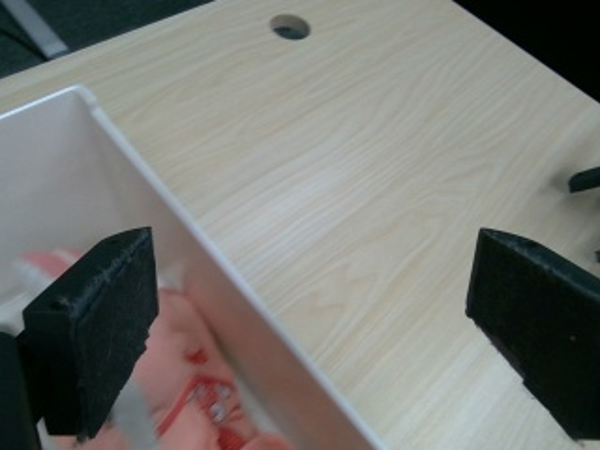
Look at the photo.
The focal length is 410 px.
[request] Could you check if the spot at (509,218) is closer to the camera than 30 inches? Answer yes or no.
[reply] yes
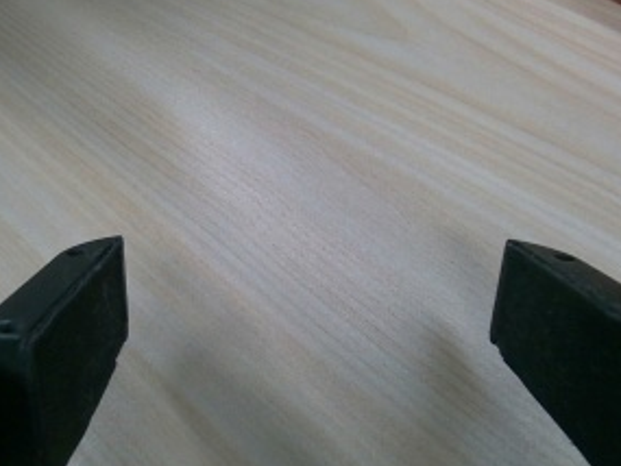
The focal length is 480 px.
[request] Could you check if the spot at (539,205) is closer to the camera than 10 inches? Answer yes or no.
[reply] yes
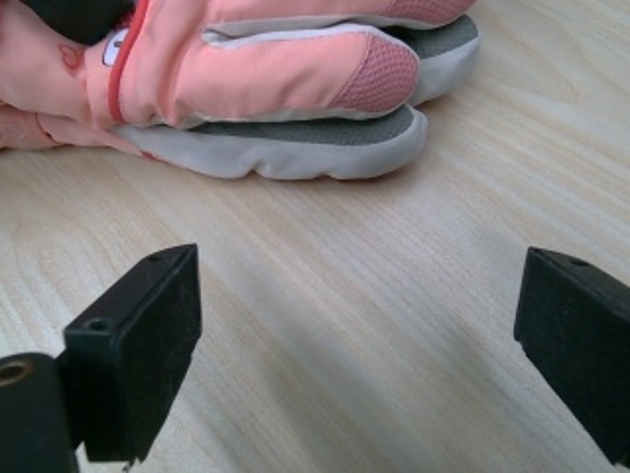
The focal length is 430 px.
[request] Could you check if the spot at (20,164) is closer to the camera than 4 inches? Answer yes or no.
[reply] no
